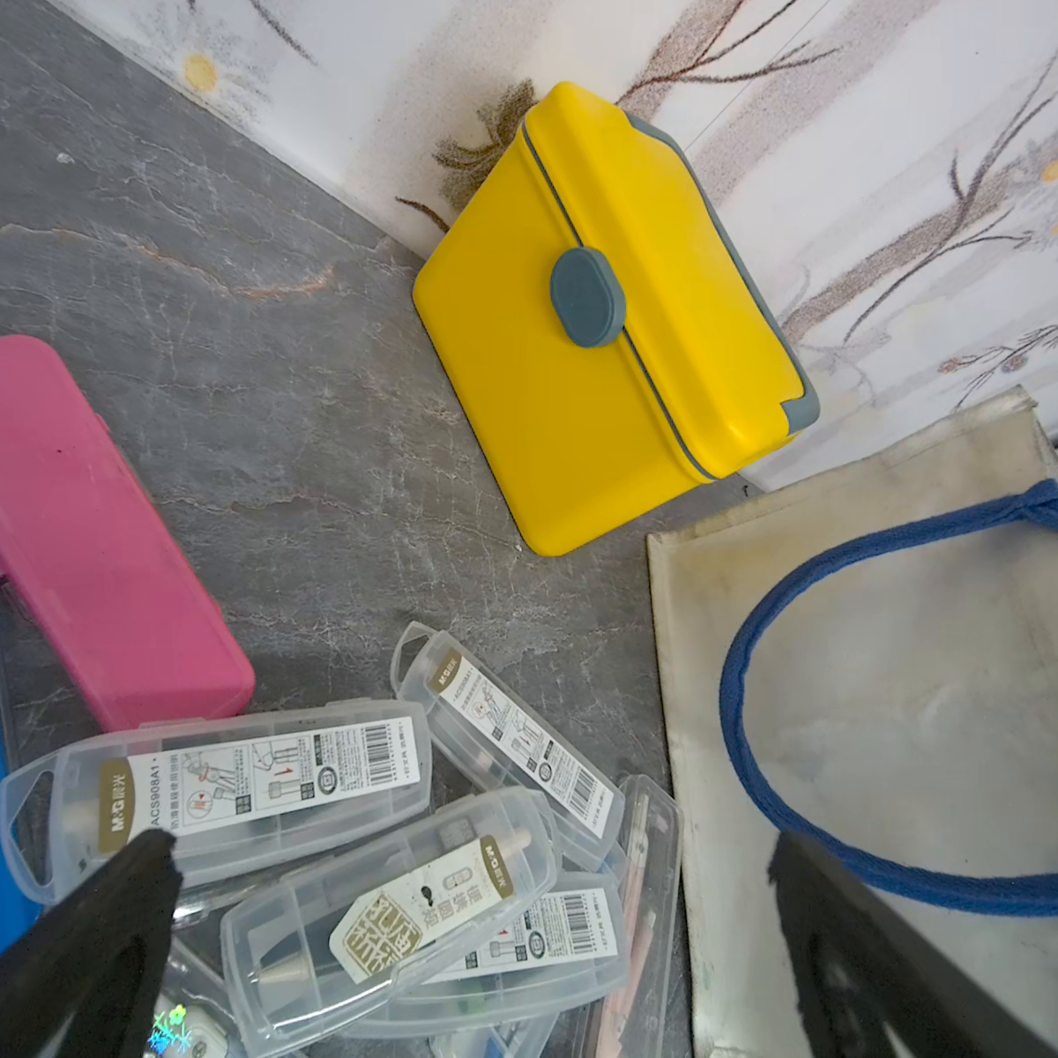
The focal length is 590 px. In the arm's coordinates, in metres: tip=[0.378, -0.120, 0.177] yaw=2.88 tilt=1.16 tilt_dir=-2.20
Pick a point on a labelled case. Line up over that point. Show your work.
Labelled case: at (269, 787)
Where the gripper would land: (211, 883)
Offset right in the image ≈ 0.011 m
Offset up in the image ≈ 0.025 m
Image right, in the arm's axes = (cos(yaw), sin(yaw)) = (cos(2.88), sin(2.88)) = (-0.966, 0.259)
Image up, in the arm's axes = (-sin(yaw), cos(yaw)) = (-0.259, -0.966)
Move = offset right * image right + offset up * image up = 0.011 * (-0.966, 0.259) + 0.025 * (-0.259, -0.966) = (-0.017, -0.021) m
New position = tip + move = (0.378, -0.120) + (-0.017, -0.021) = (0.361, -0.141) m
Length of the move = sqrt((-0.017)^2 + (-0.021)^2) = 0.027 m
Already lined up (within 0.02 m)? 0.027 >= 0.02, so no
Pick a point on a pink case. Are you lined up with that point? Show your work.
Pink case: at (69, 531)
Where the gripper would land: (211, 883)
Offset right in the image ≈ -0.065 m
Offset up in the image ≈ 0.100 m
Image right, in the arm's axes = (cos(yaw), sin(yaw)) = (cos(2.88), sin(2.88)) = (-0.966, 0.259)
Image up, in the arm's axes = (-sin(yaw), cos(yaw)) = (-0.259, -0.966)
Move = offset right * image right + offset up * image up = -0.065 * (-0.966, 0.259) + 0.100 * (-0.259, -0.966) = (0.037, -0.113) m
New position = tip + move = (0.378, -0.120) + (0.037, -0.113) = (0.415, -0.233) m
Length of the move = sqrt(0.037^2 + (-0.113)^2) = 0.119 m
Lined up (within 0.02 m)? 0.119 >= 0.02, so no
